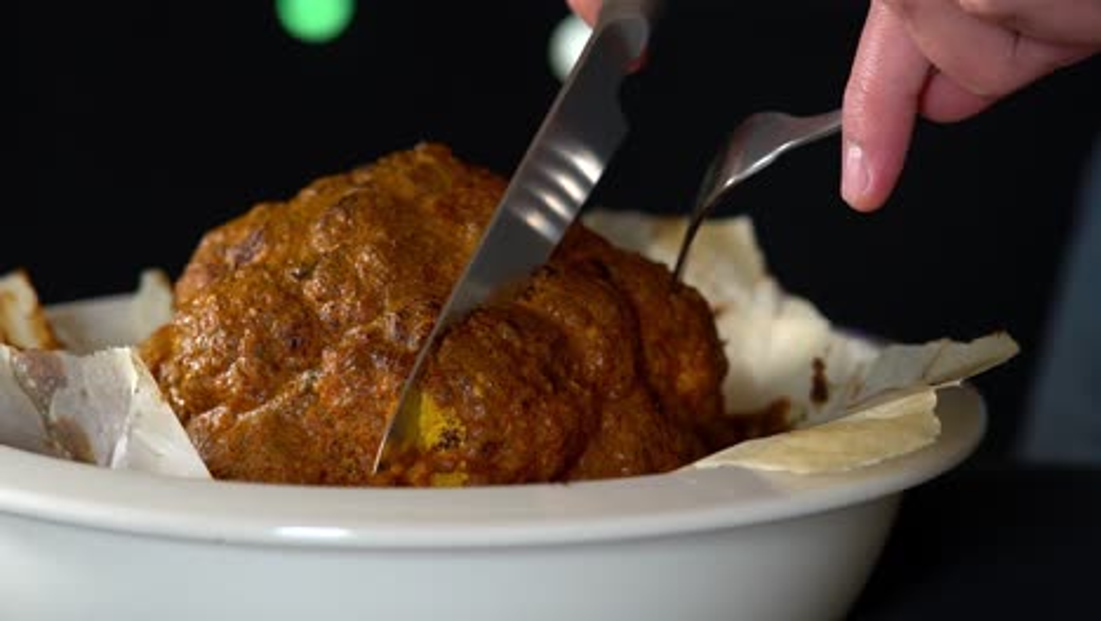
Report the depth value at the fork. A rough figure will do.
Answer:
About 99 centimeters.
